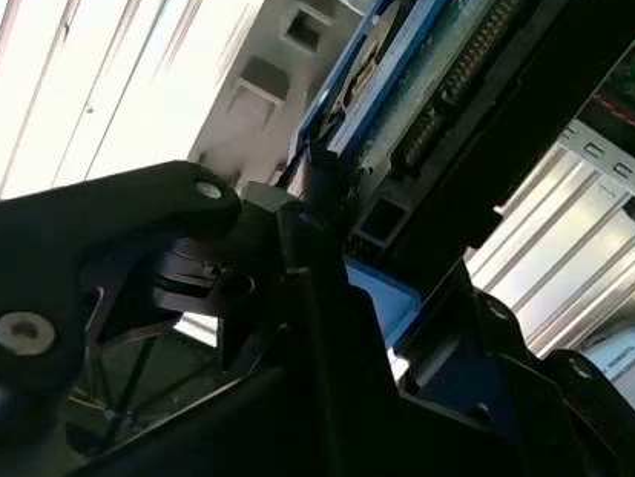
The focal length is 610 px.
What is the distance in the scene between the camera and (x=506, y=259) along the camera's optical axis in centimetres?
57.5

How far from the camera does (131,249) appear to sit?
9.5cm

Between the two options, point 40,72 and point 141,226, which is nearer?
point 141,226

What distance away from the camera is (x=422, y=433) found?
0.087 m

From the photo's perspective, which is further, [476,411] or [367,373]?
[476,411]

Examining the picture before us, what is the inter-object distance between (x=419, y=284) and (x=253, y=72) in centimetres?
36.6

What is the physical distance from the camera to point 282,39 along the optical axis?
43.4 centimetres

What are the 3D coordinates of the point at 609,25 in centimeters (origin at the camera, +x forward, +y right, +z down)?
(10.7, 5.2, -3.8)

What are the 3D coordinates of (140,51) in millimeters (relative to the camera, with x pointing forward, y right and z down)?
(488, -141, -149)

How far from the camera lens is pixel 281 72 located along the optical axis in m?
0.482

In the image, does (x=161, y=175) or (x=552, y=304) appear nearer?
(x=161, y=175)

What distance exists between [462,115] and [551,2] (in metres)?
0.026

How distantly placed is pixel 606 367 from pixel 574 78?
55.5cm

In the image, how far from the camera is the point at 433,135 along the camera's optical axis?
0.124 metres

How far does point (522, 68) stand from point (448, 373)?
6.1 centimetres

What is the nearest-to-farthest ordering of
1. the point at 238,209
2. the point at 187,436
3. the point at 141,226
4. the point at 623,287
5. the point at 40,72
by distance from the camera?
the point at 187,436 → the point at 141,226 → the point at 238,209 → the point at 40,72 → the point at 623,287

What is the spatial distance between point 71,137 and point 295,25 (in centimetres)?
22.8

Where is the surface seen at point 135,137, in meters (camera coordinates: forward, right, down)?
(0.529, -0.157, -0.087)

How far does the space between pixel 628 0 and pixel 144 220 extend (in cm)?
9.1

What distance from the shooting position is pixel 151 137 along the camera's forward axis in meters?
0.528

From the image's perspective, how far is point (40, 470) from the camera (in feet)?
0.222

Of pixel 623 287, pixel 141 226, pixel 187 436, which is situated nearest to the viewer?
pixel 187 436

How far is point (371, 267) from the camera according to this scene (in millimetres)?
132
